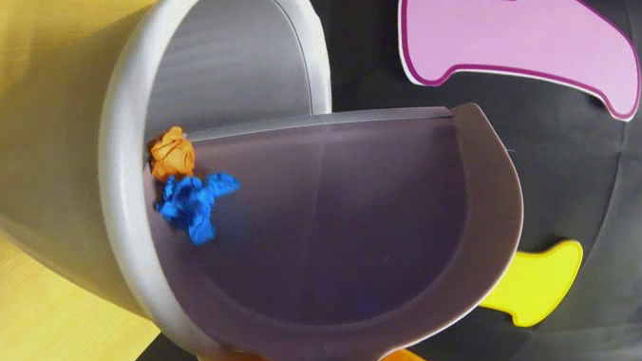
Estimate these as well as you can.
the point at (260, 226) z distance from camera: 6 inches
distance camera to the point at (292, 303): 6 inches
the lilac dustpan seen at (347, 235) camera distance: 6 inches
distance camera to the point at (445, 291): 5 inches
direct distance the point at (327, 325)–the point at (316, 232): 2 inches
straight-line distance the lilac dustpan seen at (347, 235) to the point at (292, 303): 2 inches
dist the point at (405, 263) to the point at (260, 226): 3 inches
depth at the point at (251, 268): 6 inches
